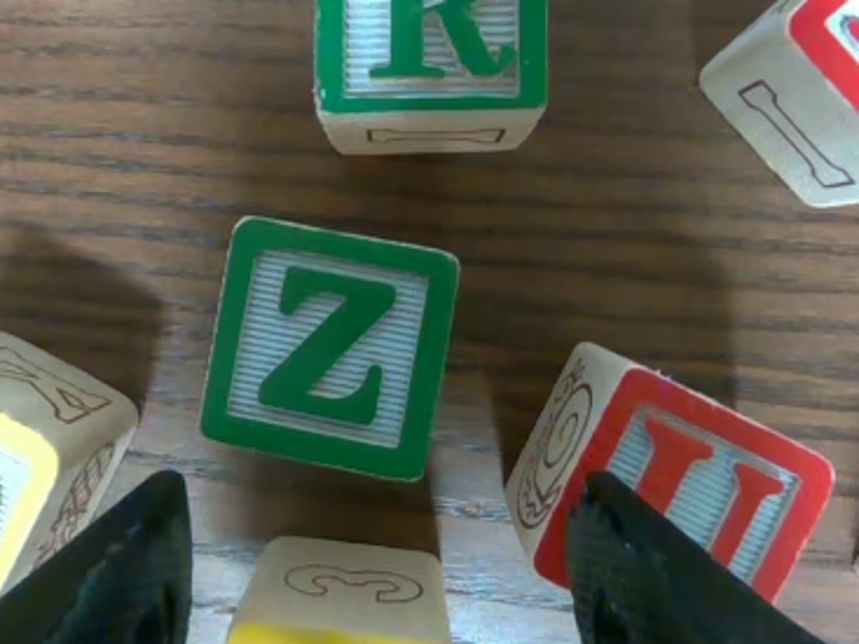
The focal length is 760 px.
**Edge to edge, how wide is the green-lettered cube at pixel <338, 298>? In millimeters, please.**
~29 mm

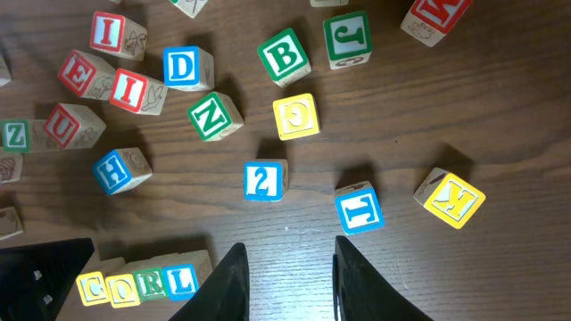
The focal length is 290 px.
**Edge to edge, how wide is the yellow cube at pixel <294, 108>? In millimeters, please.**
~30 mm

